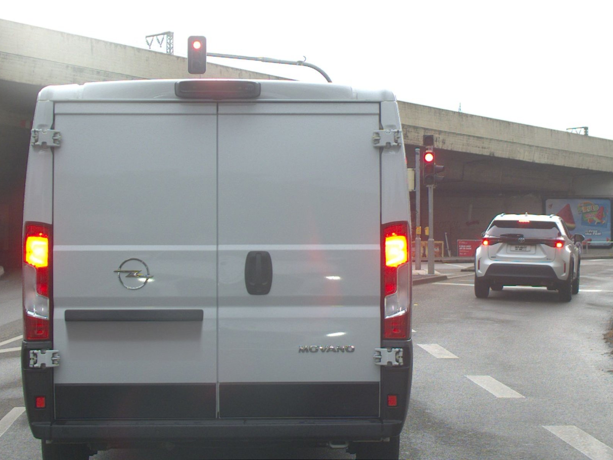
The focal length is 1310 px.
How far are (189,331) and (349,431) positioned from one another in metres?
0.95

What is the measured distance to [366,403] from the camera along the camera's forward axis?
21.9 feet

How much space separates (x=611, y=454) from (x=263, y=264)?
3.16 metres

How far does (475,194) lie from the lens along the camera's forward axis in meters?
72.2

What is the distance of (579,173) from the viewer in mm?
71741

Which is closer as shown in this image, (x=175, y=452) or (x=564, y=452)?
(x=175, y=452)

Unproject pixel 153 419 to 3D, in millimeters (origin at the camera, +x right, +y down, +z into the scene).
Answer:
(-773, 951, 6630)

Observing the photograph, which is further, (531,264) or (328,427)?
(531,264)

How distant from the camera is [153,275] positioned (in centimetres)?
666

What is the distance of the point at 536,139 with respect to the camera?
62662 millimetres

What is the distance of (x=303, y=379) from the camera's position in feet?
22.0

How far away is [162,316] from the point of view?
21.9ft

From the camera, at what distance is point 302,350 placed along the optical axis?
22.0ft

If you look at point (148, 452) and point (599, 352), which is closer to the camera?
point (148, 452)

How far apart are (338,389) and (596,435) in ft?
10.9

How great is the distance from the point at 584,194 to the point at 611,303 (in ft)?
163

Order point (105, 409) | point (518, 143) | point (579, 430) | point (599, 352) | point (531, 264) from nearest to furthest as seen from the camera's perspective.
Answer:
point (105, 409) < point (579, 430) < point (599, 352) < point (531, 264) < point (518, 143)

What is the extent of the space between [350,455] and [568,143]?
197 ft

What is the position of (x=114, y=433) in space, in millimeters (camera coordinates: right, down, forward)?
(-965, 1016, 6596)

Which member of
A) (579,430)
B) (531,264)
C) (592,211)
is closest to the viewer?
(579,430)

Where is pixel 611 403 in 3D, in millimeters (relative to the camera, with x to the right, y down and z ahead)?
(2563, 1449, 11052)

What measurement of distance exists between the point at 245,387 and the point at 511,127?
5534cm

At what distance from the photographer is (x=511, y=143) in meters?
60.8
